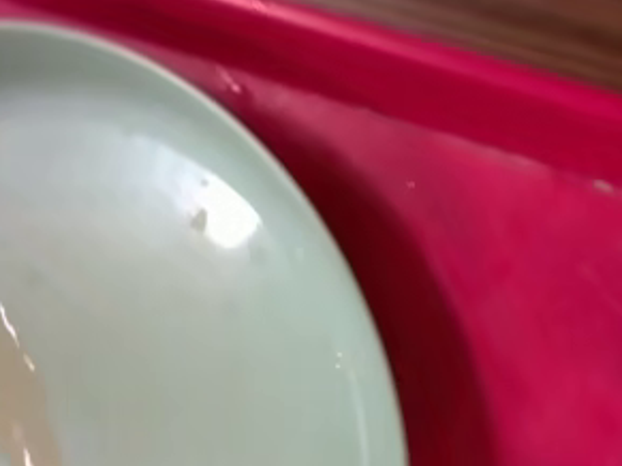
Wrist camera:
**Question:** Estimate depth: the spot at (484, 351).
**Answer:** 5.4 inches.

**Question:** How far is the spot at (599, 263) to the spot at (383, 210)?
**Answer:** 1.8 inches.

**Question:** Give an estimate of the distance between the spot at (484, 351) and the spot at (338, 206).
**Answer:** 1.7 inches.

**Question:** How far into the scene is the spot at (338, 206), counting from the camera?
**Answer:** 5.8 inches.

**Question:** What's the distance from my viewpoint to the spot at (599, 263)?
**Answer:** 5.1 inches.

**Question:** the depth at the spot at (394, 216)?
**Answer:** 5.7 inches.

